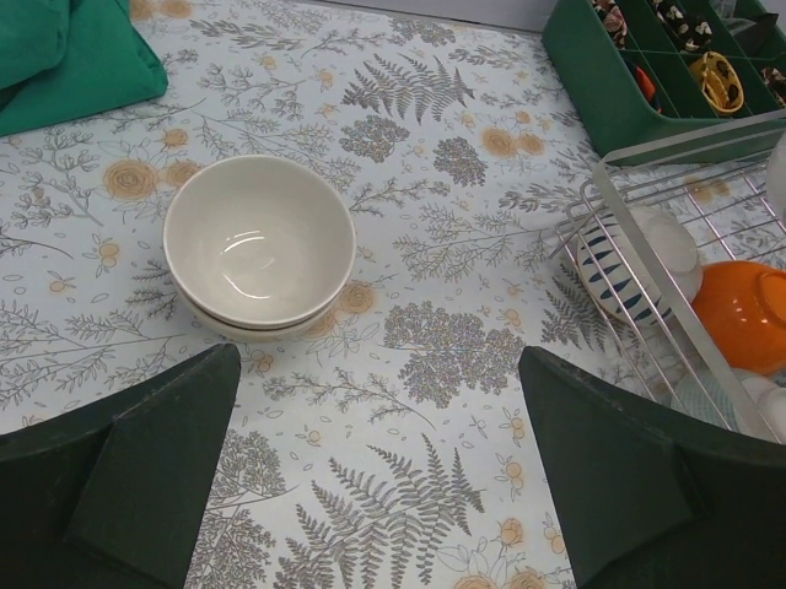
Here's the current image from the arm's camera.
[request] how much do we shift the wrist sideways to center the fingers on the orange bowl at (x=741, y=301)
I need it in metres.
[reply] right 0.31 metres
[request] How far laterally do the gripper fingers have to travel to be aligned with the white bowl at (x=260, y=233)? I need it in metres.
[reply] left 0.09 metres
